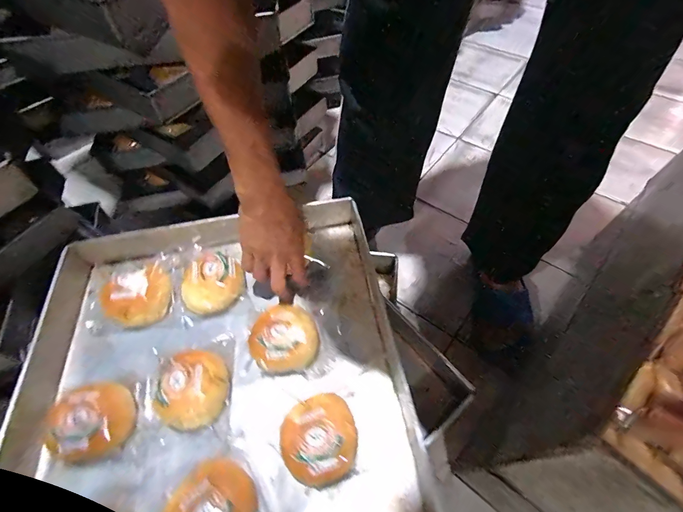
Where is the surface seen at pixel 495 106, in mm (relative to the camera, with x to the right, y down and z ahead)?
(533, -515, 1190)

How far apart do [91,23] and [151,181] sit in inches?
14.99

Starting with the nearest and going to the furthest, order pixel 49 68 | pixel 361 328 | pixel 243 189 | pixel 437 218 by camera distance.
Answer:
pixel 243 189
pixel 361 328
pixel 49 68
pixel 437 218

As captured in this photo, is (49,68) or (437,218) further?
(437,218)

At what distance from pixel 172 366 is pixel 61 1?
22.68 inches

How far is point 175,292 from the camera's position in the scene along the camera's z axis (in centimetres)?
53.8

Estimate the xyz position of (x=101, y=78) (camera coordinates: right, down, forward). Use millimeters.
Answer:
(-436, -322, 626)

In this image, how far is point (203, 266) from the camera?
514 millimetres

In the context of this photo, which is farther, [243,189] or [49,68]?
[49,68]

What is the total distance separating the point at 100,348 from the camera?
1.647 ft

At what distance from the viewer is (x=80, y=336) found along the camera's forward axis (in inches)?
20.10

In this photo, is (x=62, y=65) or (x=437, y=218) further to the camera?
(x=437, y=218)

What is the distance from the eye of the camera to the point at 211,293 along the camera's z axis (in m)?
0.502

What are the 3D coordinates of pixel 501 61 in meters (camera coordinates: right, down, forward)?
(0.638, -0.775, 1.372)

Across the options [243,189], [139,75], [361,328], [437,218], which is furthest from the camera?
[437,218]

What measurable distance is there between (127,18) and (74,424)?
1.777 ft

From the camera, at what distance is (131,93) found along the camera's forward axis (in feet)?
2.210

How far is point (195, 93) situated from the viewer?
61.3cm

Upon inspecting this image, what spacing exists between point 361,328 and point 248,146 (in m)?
0.288

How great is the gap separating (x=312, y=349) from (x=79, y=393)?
28.7 centimetres

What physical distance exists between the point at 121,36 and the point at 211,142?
226mm

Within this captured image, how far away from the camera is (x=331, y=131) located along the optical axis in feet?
3.921

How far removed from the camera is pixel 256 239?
1.475ft
